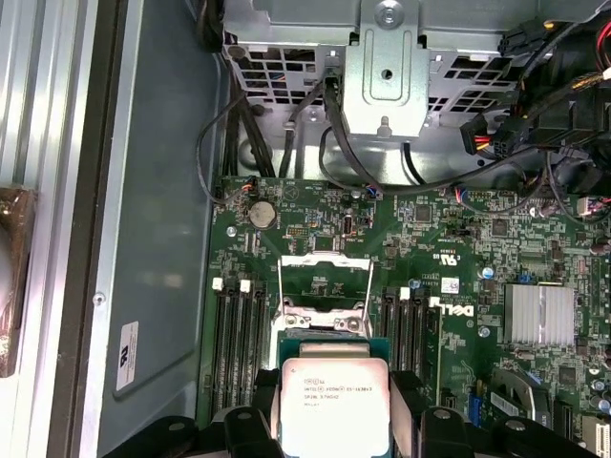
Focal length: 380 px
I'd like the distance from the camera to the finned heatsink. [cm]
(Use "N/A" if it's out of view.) About 26.9 cm
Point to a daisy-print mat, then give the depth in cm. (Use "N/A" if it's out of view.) N/A
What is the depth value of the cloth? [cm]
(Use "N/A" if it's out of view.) N/A
